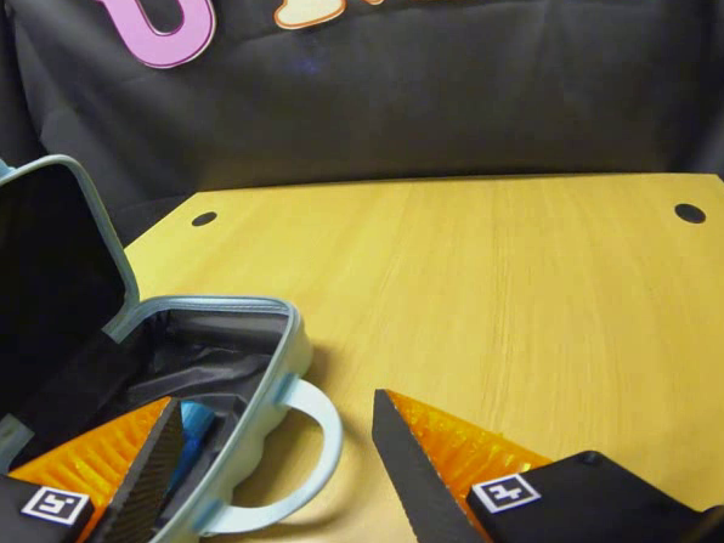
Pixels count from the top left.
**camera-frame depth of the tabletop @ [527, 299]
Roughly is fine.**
43cm

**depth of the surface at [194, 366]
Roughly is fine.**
39cm

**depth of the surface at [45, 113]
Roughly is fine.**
68cm

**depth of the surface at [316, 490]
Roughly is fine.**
24cm

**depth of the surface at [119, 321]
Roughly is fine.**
38cm

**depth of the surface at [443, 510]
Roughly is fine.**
8cm

